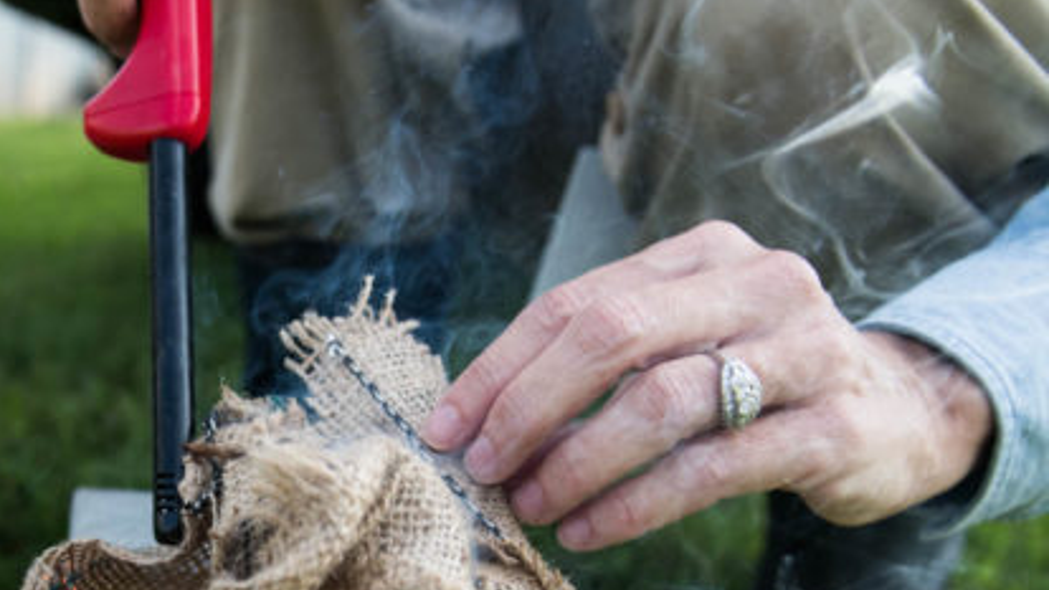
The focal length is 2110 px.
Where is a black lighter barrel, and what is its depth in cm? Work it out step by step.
Location: (171, 327)
Opposite edges: (165, 140), (171, 540)
Apparent span = sqrt((171 - 165)**2 + (540 - 140)**2) = 400 px
True span ~ 10.2 cm
Depth = focal length * true span / apparent span = 2110 * 10.2 / 400 = 53.8 cm
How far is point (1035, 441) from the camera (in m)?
0.581
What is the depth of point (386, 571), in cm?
47.3
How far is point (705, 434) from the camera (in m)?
0.523
